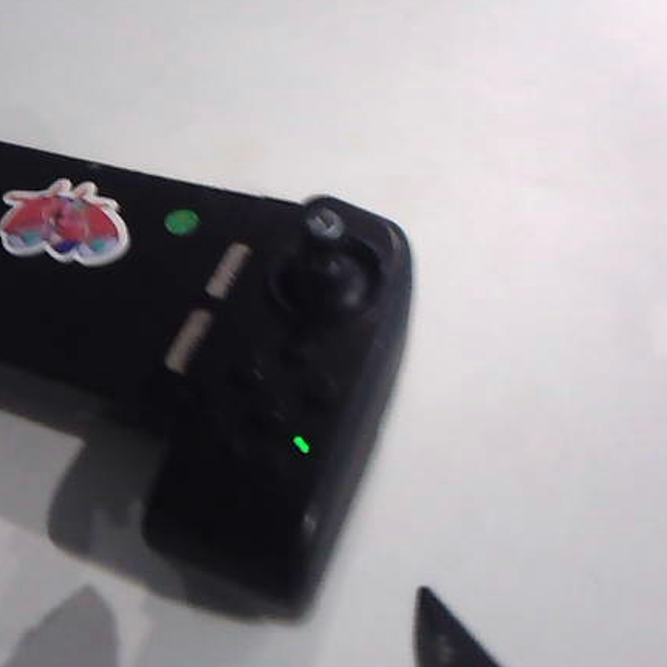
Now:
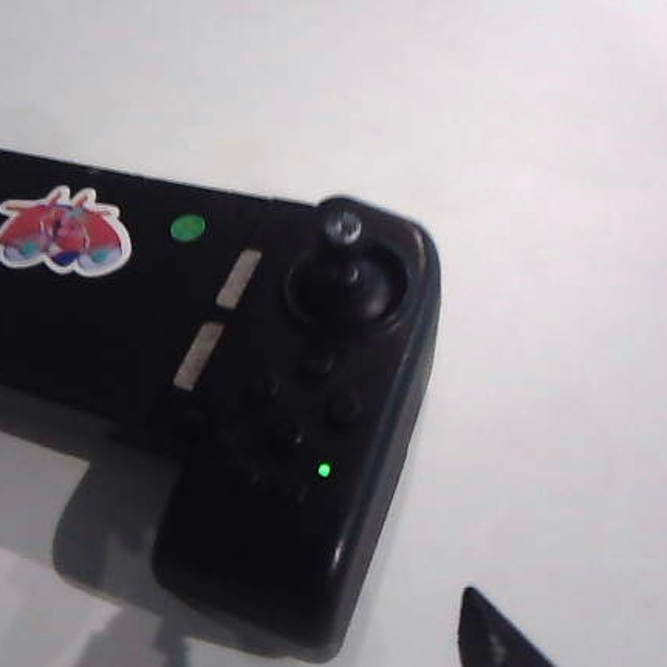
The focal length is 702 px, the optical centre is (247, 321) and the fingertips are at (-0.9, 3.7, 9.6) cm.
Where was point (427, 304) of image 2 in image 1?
[399, 295]
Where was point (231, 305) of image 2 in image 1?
[219, 294]
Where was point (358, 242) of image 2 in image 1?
[335, 236]
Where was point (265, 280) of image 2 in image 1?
[252, 272]
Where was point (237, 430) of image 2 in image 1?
[223, 407]
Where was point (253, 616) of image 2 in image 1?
[232, 575]
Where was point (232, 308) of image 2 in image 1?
[221, 297]
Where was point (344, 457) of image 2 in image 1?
[317, 433]
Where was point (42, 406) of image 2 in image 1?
[42, 383]
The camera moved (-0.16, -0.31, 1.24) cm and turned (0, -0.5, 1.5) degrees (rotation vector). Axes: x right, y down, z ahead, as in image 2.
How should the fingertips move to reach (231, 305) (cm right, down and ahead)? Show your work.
Match in image 1: (219, 294)
Lens distortion: small
With the camera's turn undone = (219, 294) rotated by (0, 0.5, -1.5) degrees = (224, 295)
Shift in y = 295 - 305 = -10 px
Pixels from centre = 295 - 321 = -26 px
Depth = (focal length * move down - pixels from centre * move ahead) / shift = (702 * (-0.31) - (-26) * 1.24) / (-10) = (-217.62 - (-32.24)) / (-10) = -185.38 / (-10) = 18.5 cm
Right of the camera = (x - centre x) * depth / focal length = (231 - 247) * 18.5 / 702 = -0.4 cm
Down from the camera = (y - centre y) * depth / focal length = (305 - 321) * 18.5 / 702 = -0.4 cm
From the fingertips = (right, down, depth) - fingertips = (-0.4, -0.4, 18.5) - (-0.9, 3.7, 9.6) = (0.5, -4.1, 8.9) cm
Between the fingers? no
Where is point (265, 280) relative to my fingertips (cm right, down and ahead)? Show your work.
Match in image 1: (252, 272)
Lens distortion: small
With the camera's turn undone = (252, 272) rotated by (0, 0.5, -1.5) degrees = (257, 272)
Shift in x = 257 - 265 = -8 px, too small to triangulate
Estimated depth: about 17.5 cm
Right of the camera = (x - centre x) * depth / focal length = (265 - 247) * 17.5 / 702 = 0.4 cm
Down from the camera = (y - centre y) * depth / focal length = (280 - 321) * 17.5 / 702 = -1.0 cm
From the fingertips = (right, down, depth) - fingertips = (0.4, -1.0, 17.5) - (-0.9, 3.7, 9.6) = (1.3, -4.7, 7.9) cm
Between the fingers? no
